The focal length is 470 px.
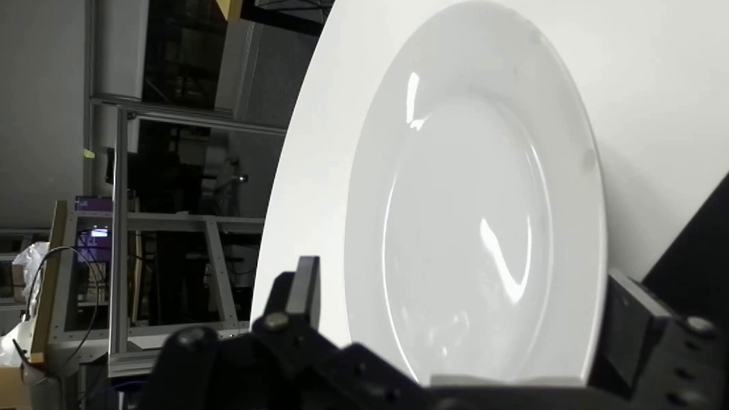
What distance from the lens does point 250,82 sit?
369.4 cm

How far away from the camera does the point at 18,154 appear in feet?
11.669

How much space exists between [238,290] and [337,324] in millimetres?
2604

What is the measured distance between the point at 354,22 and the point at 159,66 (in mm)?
3806

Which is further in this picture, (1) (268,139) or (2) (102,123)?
(2) (102,123)

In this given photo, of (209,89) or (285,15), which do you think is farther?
(209,89)

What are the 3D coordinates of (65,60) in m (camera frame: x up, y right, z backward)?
(1.057, -2.190, -3.387)

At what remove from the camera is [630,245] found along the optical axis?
189mm

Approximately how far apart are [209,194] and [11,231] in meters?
1.659

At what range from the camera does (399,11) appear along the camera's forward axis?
35.6cm

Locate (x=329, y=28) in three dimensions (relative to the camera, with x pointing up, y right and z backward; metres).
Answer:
(0.178, -0.035, -0.475)

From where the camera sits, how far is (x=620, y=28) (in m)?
0.200

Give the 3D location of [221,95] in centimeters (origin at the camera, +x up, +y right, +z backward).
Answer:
(93.7, -123.3, -400.5)

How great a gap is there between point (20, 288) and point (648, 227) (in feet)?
15.726

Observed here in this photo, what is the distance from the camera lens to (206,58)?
383.6 cm

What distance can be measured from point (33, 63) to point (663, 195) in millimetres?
4137

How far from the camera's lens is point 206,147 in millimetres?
4190

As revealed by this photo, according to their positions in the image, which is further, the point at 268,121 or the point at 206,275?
the point at 268,121

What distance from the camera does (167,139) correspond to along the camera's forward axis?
13.019 feet

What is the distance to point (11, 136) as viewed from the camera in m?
3.482

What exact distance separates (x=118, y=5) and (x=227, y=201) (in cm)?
163.1

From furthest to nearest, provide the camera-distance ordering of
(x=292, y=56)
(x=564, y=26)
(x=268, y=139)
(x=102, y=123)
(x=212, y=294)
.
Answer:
1. (x=102, y=123)
2. (x=268, y=139)
3. (x=292, y=56)
4. (x=212, y=294)
5. (x=564, y=26)

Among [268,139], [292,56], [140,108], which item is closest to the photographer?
[140,108]
